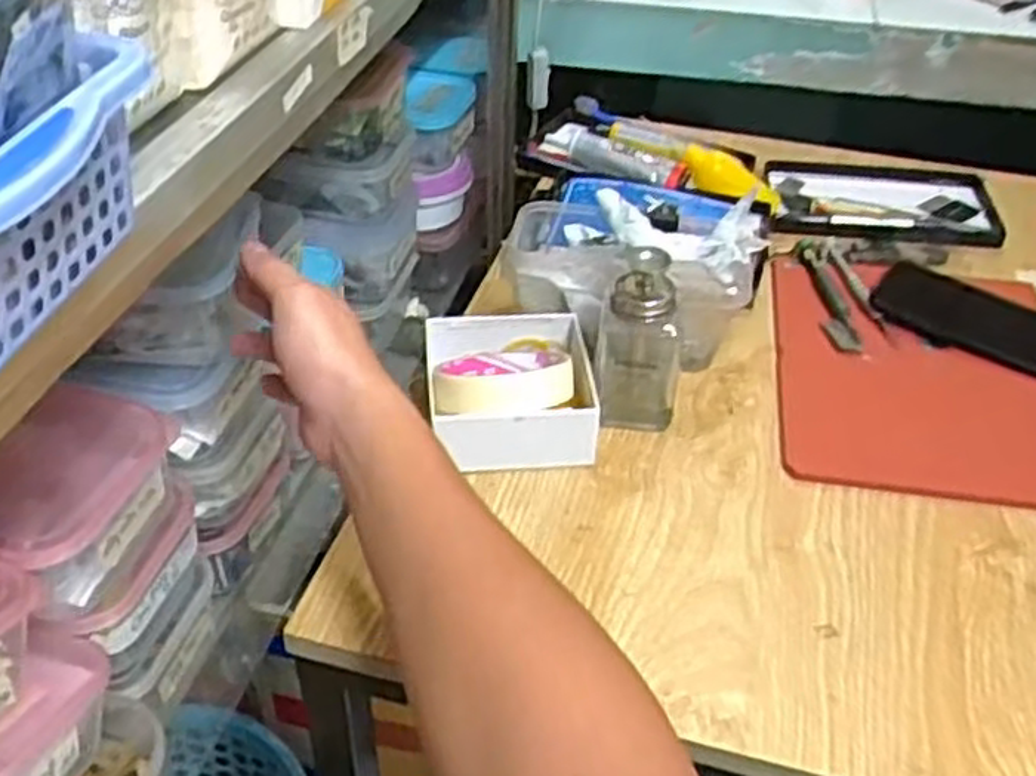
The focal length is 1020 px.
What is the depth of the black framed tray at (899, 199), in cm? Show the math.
Edge pixels: (771, 217), (1005, 233)
Real size ~ 20.0 cm
Size in the image = sqrt((1005 - 771)**2 + (233 - 217)**2) = 235 px
Distance from the camera = focal length * real size / size in the image = 1020 * 20.0 / 235 = 86.8 cm
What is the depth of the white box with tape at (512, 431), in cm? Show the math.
Edge pixels: (428, 393), (597, 393)
Real size ~ 10.8 cm
Size in the image = 597 - 428 = 169 px
Distance from the camera = focal length * real size / size in the image = 1020 * 10.8 / 169 = 65.2 cm
